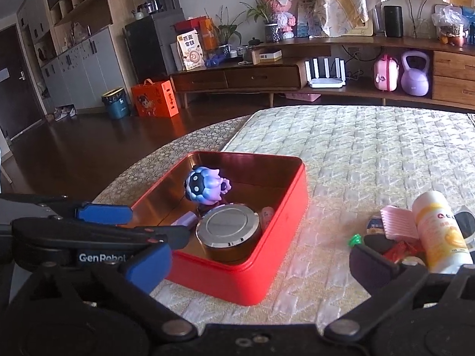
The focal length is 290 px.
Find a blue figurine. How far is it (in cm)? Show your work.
Pixel: (207, 187)
Edge pixels: (189, 172), (221, 199)
Size in the image = √((221 − 189)² + (199 − 172)²) = 42 px
Actual size ≈ 5.7 cm
Depth = focal length × actual size ÷ size in the image = 290 × 5.7 ÷ 42 = 39.4 cm
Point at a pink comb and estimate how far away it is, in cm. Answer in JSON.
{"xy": [397, 225], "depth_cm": 28.5}
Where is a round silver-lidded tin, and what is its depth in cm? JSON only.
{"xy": [227, 226], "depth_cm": 31.6}
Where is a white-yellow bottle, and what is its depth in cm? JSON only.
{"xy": [442, 231], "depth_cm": 23.4}
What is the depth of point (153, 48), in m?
2.134
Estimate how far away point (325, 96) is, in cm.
202.5
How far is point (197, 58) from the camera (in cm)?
217.1
